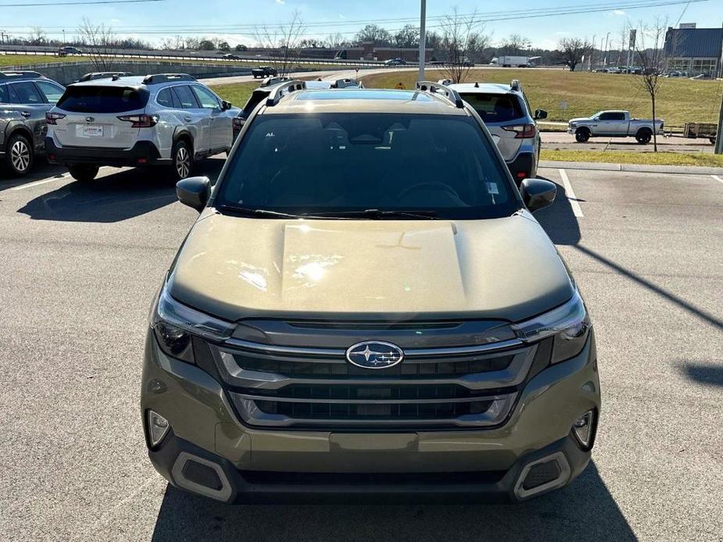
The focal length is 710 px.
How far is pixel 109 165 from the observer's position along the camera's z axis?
1098 centimetres

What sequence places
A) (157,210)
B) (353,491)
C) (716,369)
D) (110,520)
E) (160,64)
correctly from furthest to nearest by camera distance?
(160,64), (157,210), (716,369), (110,520), (353,491)

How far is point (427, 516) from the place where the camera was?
3.12m

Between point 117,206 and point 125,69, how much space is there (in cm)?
4574

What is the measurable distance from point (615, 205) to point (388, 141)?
7.22 m

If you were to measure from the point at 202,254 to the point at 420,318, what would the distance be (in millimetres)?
1104

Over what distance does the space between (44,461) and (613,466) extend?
286 centimetres

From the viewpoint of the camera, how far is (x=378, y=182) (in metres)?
4.00

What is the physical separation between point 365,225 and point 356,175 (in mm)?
611

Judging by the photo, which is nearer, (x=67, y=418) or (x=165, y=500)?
(x=165, y=500)

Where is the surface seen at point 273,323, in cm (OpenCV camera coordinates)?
(-32, 19, 259)

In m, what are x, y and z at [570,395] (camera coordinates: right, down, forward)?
(0.78, 0.47, 2.66)

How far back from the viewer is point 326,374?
254 cm

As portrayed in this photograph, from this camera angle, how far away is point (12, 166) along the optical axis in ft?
39.6

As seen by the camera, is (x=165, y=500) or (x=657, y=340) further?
(x=657, y=340)

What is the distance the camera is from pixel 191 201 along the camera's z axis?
421 cm

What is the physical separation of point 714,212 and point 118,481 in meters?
9.18

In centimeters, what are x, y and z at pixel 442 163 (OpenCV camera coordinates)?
(47, -63, 415)

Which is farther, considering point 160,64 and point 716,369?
point 160,64

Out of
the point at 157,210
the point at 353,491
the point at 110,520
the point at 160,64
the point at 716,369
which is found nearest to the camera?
the point at 353,491

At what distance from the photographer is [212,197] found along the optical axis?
3.89 meters

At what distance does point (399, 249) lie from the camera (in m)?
3.15

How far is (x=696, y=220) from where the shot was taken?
31.2ft
